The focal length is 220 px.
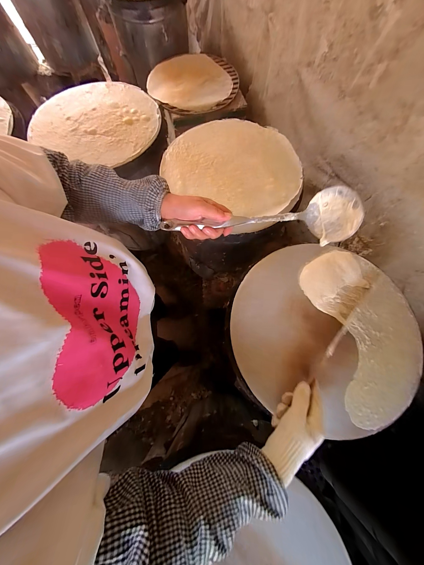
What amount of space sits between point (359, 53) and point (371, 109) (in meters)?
0.144

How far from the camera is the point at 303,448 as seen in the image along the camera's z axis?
0.353 m

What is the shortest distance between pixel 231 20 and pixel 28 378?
5.032 feet

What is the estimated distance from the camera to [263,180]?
568 millimetres

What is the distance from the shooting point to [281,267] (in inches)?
20.27

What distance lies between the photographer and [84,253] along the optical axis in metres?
0.289

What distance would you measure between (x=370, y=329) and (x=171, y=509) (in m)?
0.461

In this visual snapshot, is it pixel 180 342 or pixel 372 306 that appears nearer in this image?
pixel 372 306

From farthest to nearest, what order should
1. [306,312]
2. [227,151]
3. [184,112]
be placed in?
[184,112] > [227,151] > [306,312]

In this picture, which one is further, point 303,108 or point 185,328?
point 185,328

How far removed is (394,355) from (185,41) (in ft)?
5.756

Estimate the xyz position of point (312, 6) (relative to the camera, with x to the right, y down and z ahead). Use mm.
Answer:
(299, -822, 579)

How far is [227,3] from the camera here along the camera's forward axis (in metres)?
0.910

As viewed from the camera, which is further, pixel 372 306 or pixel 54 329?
pixel 372 306

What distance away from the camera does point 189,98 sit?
35.84 inches

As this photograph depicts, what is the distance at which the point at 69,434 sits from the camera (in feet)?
0.746

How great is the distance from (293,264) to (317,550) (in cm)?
50.0

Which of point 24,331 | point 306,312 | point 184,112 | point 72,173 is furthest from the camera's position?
point 184,112

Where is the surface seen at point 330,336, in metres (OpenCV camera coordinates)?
(0.239, 0.105, 0.451)

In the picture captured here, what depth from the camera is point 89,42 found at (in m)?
1.411

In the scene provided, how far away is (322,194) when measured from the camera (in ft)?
1.271

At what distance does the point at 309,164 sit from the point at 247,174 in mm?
424

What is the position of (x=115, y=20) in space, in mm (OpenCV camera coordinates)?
(-492, -1339, 993)
